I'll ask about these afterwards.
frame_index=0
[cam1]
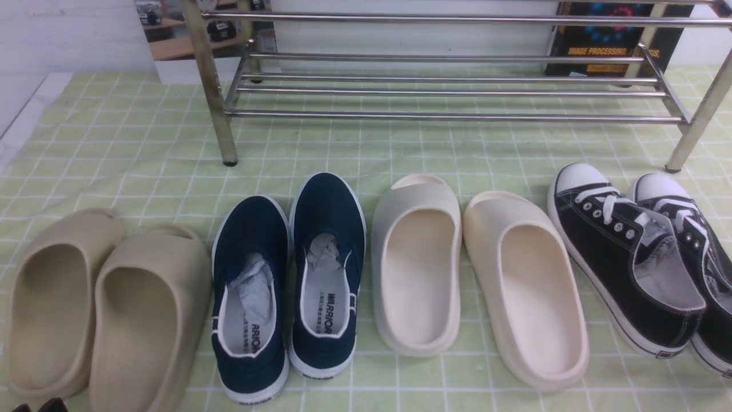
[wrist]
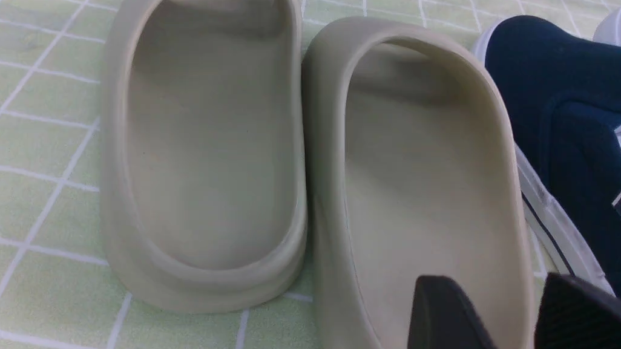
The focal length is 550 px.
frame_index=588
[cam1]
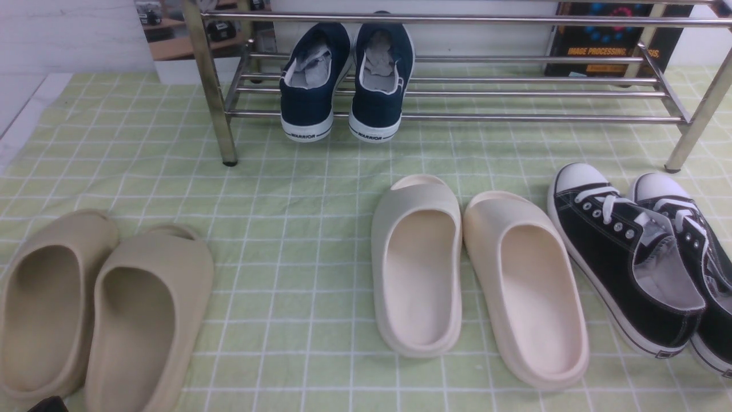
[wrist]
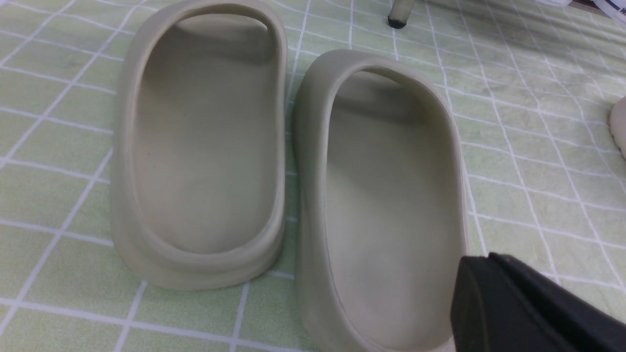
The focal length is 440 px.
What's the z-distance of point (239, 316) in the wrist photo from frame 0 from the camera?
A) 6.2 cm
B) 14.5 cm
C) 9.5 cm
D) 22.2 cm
D) 22.2 cm
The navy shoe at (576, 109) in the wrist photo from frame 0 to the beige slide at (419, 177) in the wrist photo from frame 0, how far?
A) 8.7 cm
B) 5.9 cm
A) 8.7 cm
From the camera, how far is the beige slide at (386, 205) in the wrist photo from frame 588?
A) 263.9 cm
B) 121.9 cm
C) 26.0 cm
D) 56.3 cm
C) 26.0 cm
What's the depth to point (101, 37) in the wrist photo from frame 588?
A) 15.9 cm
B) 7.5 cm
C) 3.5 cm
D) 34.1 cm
D) 34.1 cm
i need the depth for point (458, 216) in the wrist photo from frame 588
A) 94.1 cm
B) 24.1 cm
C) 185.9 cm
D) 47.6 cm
B) 24.1 cm
